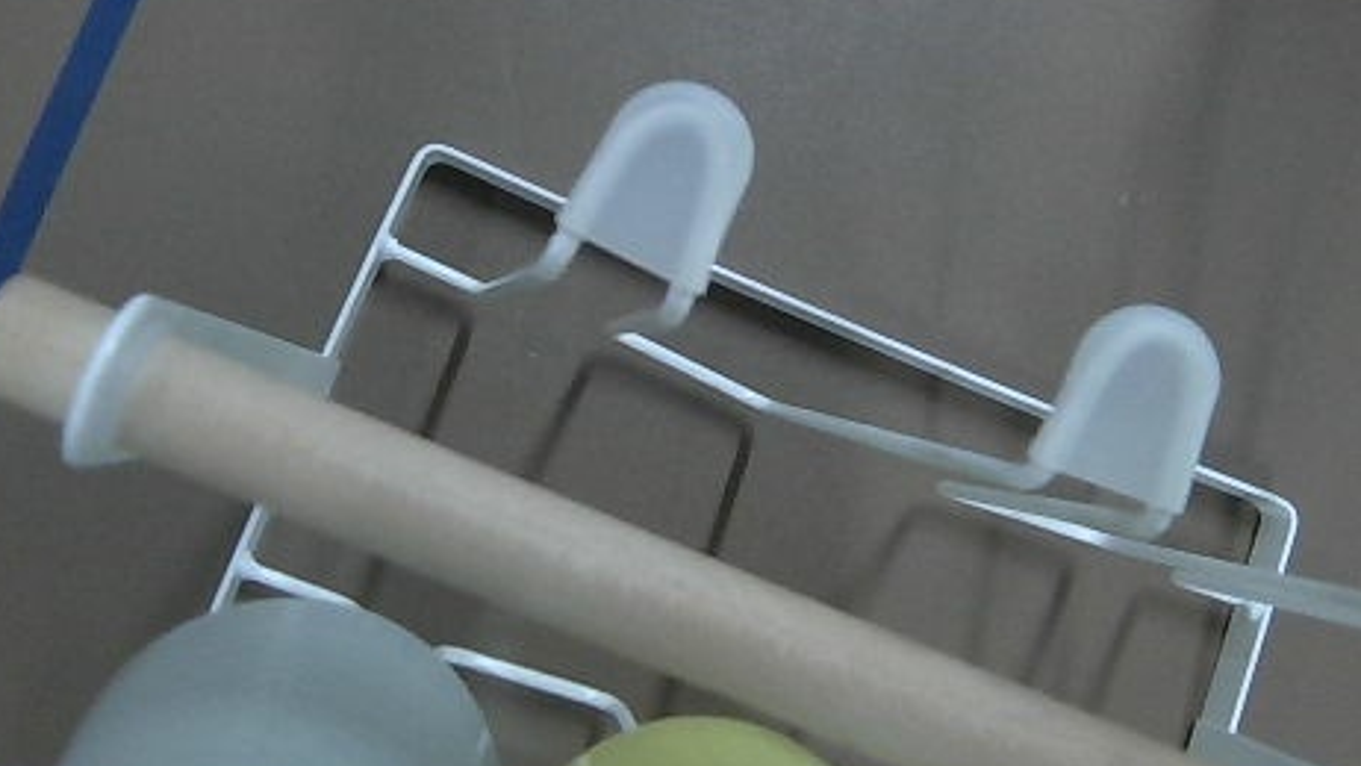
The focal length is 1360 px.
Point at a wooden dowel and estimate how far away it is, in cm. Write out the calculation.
Position in the image: (210, 419)
Edge pixels: (848, 745), (894, 634)
Size in the image = sqrt((894 - 848)**2 + (745 - 634)**2) = 120 px
Physical size ~ 1.3 cm
Depth = focal length * physical size / size in the image = 1360 * 1.3 / 120 = 14.7 cm
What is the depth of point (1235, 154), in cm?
35.1
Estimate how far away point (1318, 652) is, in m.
0.338
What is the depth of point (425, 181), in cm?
32.6
